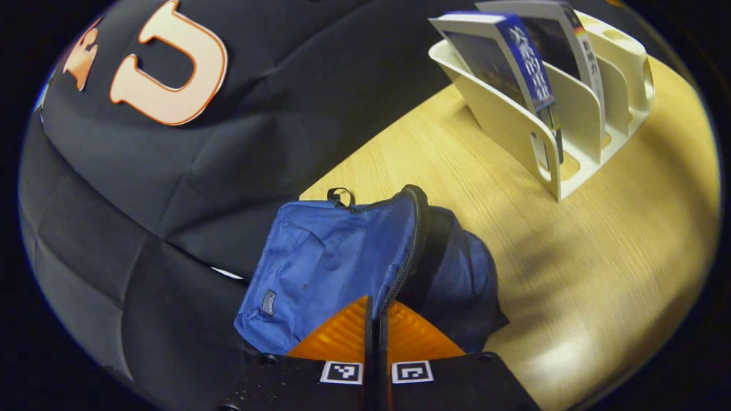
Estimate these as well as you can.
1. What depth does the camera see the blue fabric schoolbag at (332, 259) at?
337 mm
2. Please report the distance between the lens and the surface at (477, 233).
301 mm
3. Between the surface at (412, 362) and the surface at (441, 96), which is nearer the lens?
the surface at (412, 362)
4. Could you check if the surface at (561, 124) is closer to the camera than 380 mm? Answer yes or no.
yes
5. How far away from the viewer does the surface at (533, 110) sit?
177 mm
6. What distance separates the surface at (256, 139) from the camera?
499 mm
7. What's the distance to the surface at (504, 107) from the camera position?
208 mm
